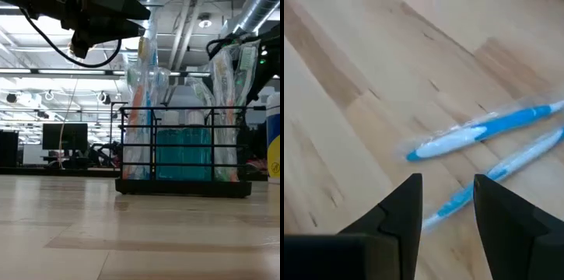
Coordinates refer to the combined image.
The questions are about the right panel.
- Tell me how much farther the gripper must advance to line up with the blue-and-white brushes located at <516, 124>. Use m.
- 0.092 meters
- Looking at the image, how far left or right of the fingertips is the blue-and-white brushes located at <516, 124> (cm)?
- right by 6.1 centimeters
